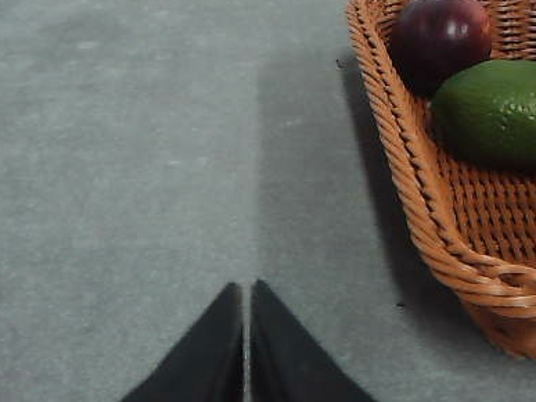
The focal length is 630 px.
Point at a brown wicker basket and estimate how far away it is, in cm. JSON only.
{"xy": [490, 230], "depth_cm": 29.3}
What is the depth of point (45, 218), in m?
0.337
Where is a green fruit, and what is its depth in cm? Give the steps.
Location: (515, 114)
Edge pixels: (522, 60), (522, 168)
Size in the image = 168 − 60 = 108 px
True size ≈ 5.5 cm
Distance = focal length × true size ÷ size in the image = 630 × 5.5 ÷ 108 = 32.1 cm
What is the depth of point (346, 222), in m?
0.319
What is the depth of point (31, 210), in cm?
34.3
